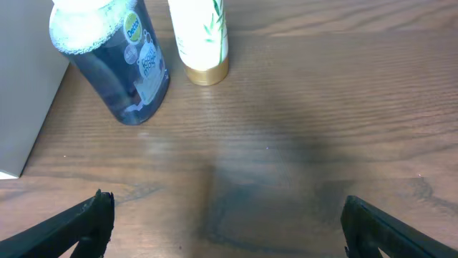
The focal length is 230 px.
- L/R of the bottle near (x=118, y=57) w.r.t. gripper: Left.
- the bottle near (x=118, y=57) ahead of fingertips along the tool axis: 9.9 cm.
- the bottle near (x=118, y=57) height off gripper centerline, wrist view: 4.8 cm up.
